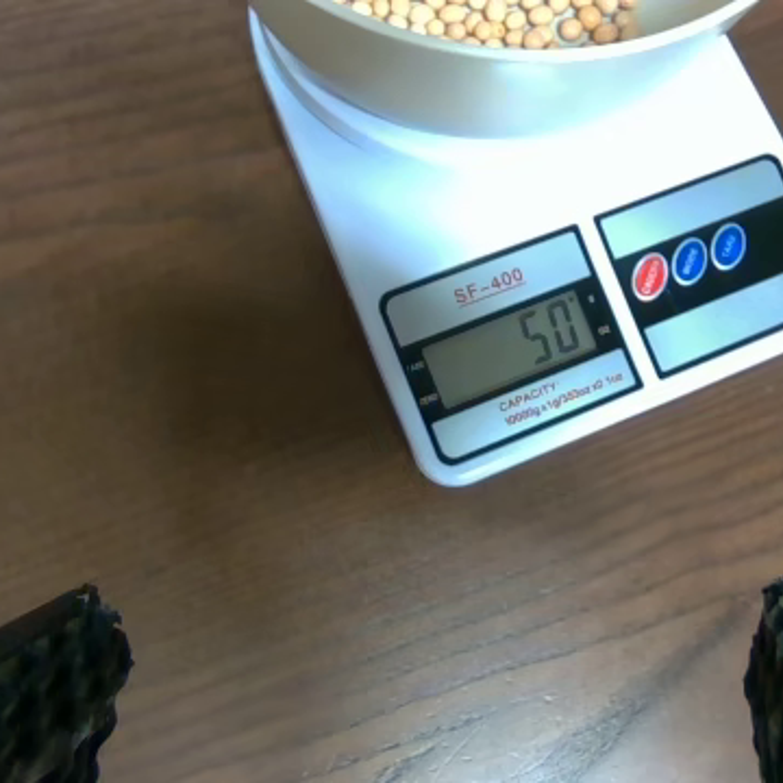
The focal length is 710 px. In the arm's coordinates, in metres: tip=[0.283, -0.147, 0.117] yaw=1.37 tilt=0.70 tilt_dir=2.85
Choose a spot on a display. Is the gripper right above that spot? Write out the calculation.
Display: at (536, 338)
Where the gripper would land: (408, 598)
Offset right in the image: about 0.036 m
Offset up in the image: about 0.078 m
Image right, in the arm's axes = (cos(yaw), sin(yaw)) = (cos(1.37), sin(1.37)) = (0.199, 0.980)
Image up, in the arm's axes = (-sin(yaw), cos(yaw)) = (-0.980, 0.199)
Move = offset right * image right + offset up * image up = 0.036 * (0.199, 0.980) + 0.078 * (-0.980, 0.199) = (-0.069, 0.051) m
New position = tip + move = (0.283, -0.147) + (-0.069, 0.051) = (0.214, -0.096) m
Length of the move = sqrt((-0.069)^2 + 0.051^2) = 0.086 m
Lined up (within 0.02 m)? 0.086 >= 0.02, so no
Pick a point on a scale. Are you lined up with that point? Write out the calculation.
Scale: at (590, 264)
Where the gripper would land: (408, 598)
Offset right in the image: about 0.054 m
Offset up in the image: about 0.102 m
Image right, in the arm's axes = (cos(yaw), sin(yaw)) = (cos(1.37), sin(1.37)) = (0.199, 0.980)
Image up, in the arm's axes = (-sin(yaw), cos(yaw)) = (-0.980, 0.199)
Move = offset right * image right + offset up * image up = 0.054 * (0.199, 0.980) + 0.102 * (-0.980, 0.199) = (-0.089, 0.073) m
New position = tip + move = (0.283, -0.147) + (-0.089, 0.073) = (0.194, -0.074) m
Length of the move = sqrt((-0.089)^2 + 0.073^2) = 0.115 m
Lined up (within 0.02 m)? 0.115 >= 0.02, so no
